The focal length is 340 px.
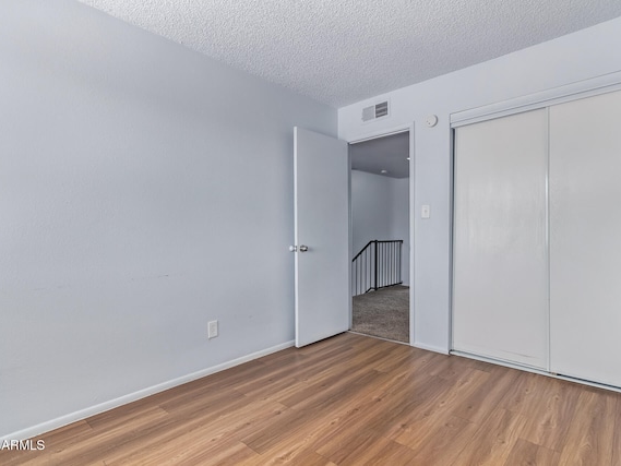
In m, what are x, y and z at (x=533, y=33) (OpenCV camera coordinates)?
(1.52, -1.37, 2.28)

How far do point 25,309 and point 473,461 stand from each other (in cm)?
234

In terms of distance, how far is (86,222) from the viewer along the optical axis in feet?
6.48

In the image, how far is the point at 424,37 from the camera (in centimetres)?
231

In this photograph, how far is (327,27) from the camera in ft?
7.19

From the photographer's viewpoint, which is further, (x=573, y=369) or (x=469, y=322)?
(x=469, y=322)

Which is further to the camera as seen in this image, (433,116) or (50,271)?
(433,116)

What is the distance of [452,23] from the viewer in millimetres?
2147

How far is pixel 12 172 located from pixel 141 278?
86 cm

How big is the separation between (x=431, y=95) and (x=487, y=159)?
77cm

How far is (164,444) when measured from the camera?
1716 millimetres

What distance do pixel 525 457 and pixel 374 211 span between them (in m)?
5.65

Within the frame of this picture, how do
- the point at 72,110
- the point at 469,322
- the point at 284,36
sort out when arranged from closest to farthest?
the point at 72,110 → the point at 284,36 → the point at 469,322

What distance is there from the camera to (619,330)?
216 centimetres

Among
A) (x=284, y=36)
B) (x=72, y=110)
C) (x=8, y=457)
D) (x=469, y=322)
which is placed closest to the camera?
(x=8, y=457)

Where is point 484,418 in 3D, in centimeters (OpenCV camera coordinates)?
(98, 105, 189)

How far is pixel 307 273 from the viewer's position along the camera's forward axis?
3.17 m

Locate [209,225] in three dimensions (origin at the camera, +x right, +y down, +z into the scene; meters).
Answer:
(-0.76, -0.06, 2.55)

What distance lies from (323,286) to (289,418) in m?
1.52

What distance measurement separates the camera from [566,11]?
2045 millimetres

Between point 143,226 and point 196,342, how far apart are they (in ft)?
3.02

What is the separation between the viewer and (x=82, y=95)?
1.97 metres
